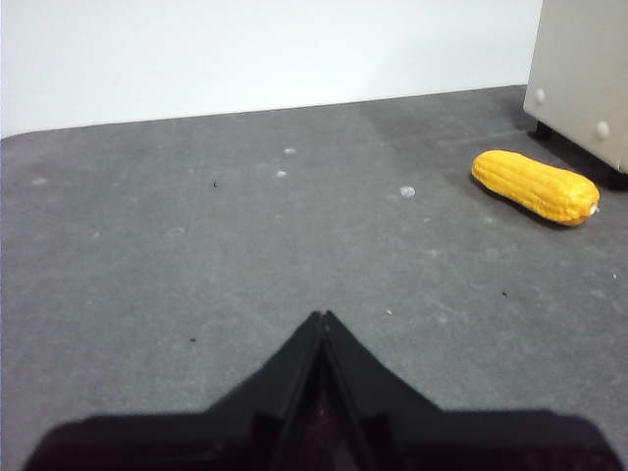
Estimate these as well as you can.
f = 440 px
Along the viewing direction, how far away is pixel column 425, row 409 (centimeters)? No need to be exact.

Pixel column 425, row 409 sits 8 cm from the camera.

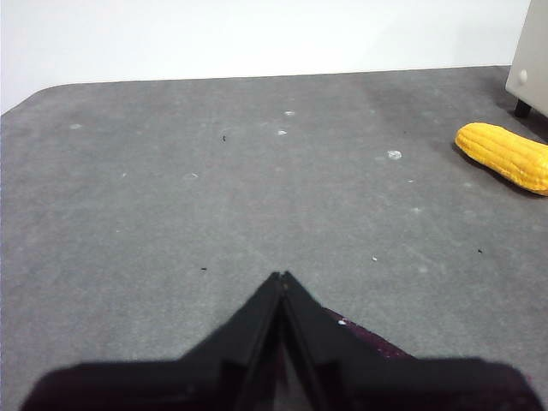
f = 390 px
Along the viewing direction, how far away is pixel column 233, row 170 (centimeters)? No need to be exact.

Pixel column 233, row 170 sits 43 cm from the camera.

